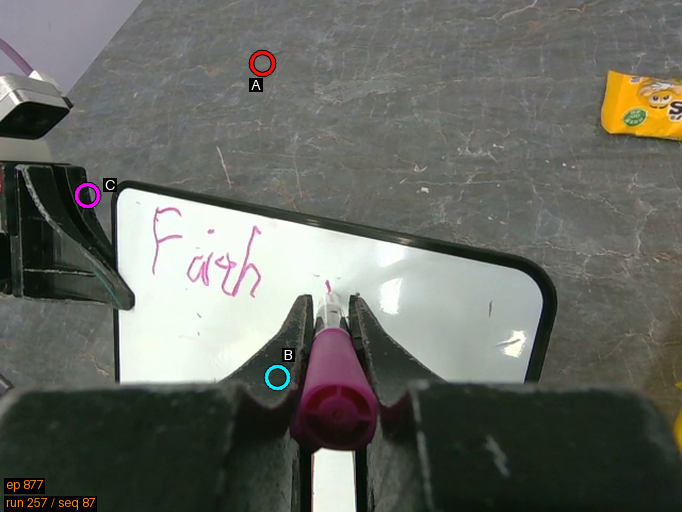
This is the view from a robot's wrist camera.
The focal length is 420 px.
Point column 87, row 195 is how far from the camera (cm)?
33.9
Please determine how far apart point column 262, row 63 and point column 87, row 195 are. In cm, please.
29.2
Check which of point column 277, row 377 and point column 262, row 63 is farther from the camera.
point column 262, row 63
